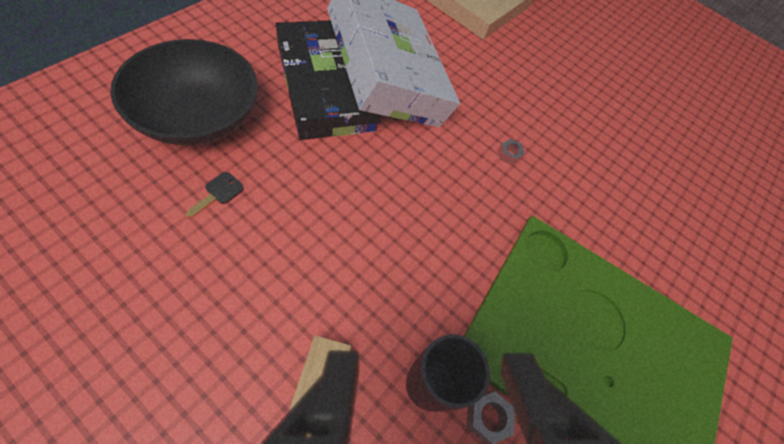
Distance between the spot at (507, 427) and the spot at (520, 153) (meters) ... 0.222
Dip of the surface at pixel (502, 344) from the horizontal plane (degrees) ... 0
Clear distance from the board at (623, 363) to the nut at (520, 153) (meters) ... 0.055
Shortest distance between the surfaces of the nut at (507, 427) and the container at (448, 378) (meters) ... 0.010
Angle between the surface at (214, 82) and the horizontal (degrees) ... 30
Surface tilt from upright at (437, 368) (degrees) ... 90
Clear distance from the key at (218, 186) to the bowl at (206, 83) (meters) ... 0.024
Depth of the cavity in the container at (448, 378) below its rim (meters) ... 0.053
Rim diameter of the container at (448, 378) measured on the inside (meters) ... 0.033
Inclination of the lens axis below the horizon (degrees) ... 60
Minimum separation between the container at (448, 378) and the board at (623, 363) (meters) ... 0.006
